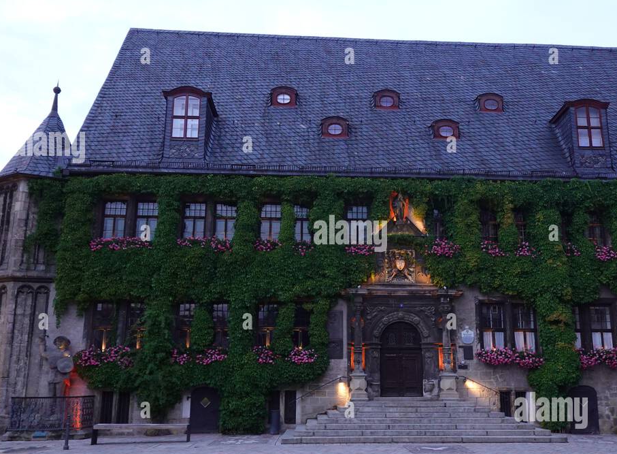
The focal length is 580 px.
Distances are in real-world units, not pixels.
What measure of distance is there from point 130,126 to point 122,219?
456 centimetres

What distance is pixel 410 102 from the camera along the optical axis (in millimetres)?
27486

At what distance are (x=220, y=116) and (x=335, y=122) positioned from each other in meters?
5.04

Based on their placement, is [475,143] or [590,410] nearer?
[590,410]

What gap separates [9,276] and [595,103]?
2436 cm

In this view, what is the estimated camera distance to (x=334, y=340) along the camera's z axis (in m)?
21.2

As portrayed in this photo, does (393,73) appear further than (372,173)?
Yes

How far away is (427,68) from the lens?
29929 millimetres

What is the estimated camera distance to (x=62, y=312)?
70.1 feet

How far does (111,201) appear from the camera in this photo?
2307cm

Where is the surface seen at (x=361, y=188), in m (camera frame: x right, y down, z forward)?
(2.09, -1.51, 22.61)

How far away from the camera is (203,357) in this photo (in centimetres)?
2089

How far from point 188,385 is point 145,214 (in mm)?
6836

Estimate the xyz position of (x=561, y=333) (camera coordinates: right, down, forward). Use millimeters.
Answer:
(9357, 3910, 20549)

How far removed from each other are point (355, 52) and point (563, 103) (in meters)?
10.8

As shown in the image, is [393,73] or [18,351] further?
[393,73]

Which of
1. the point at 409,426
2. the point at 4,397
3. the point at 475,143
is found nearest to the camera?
the point at 409,426

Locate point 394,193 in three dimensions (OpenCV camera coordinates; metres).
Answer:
(3.42, -1.31, 22.75)

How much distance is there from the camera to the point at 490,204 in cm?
2272

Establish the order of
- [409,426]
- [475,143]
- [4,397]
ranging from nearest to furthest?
[409,426] < [4,397] < [475,143]

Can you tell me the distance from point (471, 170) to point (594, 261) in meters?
5.97

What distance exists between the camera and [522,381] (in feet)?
68.0

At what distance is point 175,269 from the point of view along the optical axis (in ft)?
70.5
